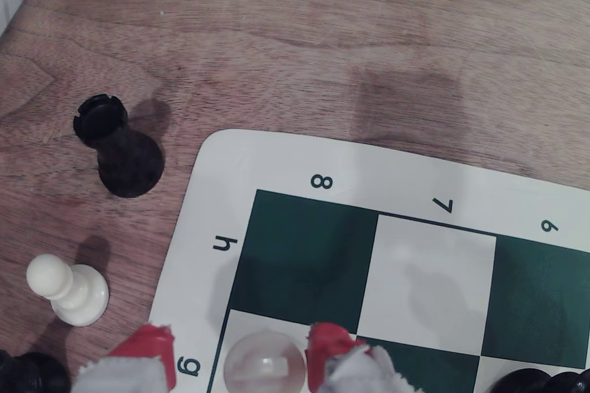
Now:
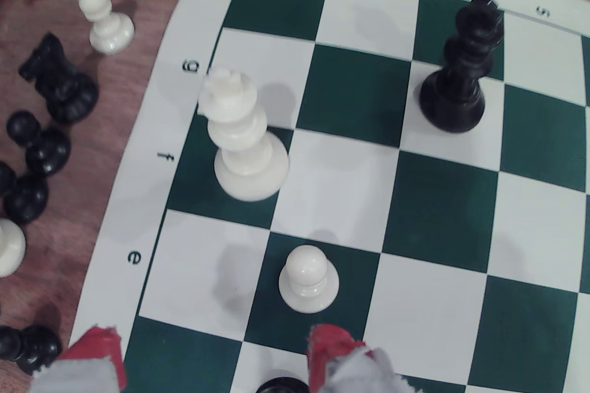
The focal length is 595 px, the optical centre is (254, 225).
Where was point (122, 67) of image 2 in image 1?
[97, 349]
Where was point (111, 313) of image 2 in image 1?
out of view
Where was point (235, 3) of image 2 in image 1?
[246, 262]
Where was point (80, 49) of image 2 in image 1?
[40, 310]
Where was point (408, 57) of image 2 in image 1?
[476, 351]
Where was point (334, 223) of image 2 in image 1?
out of view
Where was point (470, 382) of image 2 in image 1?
out of view
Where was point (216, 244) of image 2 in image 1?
out of view
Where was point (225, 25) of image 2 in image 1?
[233, 301]
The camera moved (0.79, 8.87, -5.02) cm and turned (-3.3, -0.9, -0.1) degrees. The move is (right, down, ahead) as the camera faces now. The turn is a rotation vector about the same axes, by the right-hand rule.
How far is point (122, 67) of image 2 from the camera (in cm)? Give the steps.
In image 1: (97, 349)
Lens distortion: too large to triangulate
Depth ~ 21.8 cm
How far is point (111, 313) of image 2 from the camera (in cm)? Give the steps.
In image 1: out of view, so can't triangulate
Depth ~ 18.9 cm
